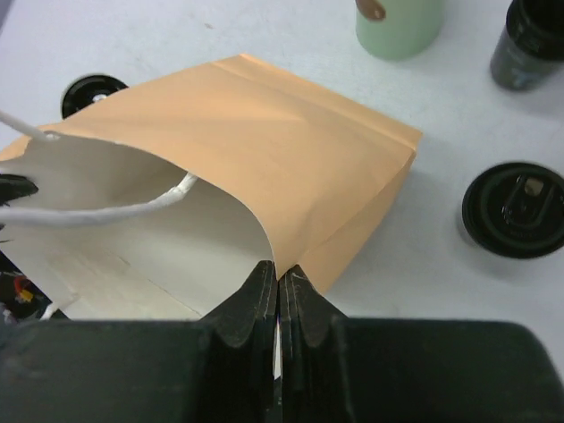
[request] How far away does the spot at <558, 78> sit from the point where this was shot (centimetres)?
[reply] 40.1 cm
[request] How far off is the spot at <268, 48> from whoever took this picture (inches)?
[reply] 19.3 in
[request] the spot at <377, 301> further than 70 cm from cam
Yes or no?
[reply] No
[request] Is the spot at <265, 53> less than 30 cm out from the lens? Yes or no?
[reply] No
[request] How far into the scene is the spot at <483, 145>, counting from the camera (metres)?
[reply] 0.410 m
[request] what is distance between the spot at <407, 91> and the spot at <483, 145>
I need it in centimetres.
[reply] 11.1 cm
